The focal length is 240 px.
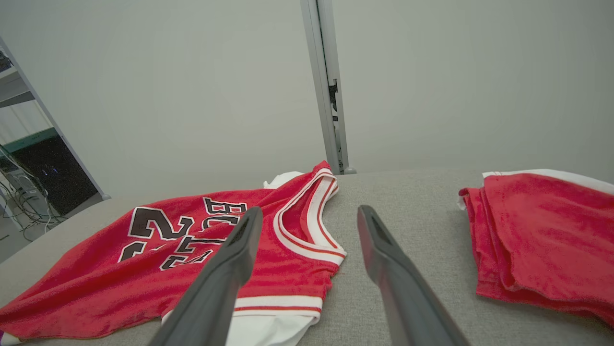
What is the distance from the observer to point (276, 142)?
0.73m

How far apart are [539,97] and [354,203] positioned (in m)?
0.59

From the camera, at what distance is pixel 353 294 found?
0.22m

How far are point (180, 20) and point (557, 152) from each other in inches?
41.22

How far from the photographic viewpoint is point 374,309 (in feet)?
0.66

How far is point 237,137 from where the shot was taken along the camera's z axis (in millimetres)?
738

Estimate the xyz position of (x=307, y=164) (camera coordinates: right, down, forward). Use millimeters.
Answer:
(1, -89, 741)

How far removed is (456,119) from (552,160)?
28.6cm

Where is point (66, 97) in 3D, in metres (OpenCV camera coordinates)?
(-0.812, -0.322, 0.763)

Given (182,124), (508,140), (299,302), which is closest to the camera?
(299,302)

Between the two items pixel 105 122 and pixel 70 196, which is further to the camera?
pixel 70 196

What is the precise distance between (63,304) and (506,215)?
1.542 ft

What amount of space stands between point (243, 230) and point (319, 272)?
0.16 metres

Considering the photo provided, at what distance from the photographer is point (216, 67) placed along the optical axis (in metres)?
0.65

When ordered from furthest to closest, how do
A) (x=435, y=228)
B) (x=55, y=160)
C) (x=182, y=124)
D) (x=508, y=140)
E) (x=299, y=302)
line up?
(x=55, y=160) > (x=182, y=124) > (x=508, y=140) > (x=435, y=228) > (x=299, y=302)

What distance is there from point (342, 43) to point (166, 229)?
1.857ft

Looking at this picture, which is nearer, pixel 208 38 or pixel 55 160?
pixel 208 38

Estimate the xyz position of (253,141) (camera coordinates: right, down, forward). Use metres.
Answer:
(-0.164, -0.160, 0.735)

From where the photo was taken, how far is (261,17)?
0.57 meters

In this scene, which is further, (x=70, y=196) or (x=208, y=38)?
(x=70, y=196)

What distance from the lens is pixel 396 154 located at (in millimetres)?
687

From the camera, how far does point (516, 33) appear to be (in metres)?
0.50

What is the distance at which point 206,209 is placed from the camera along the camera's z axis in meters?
0.34
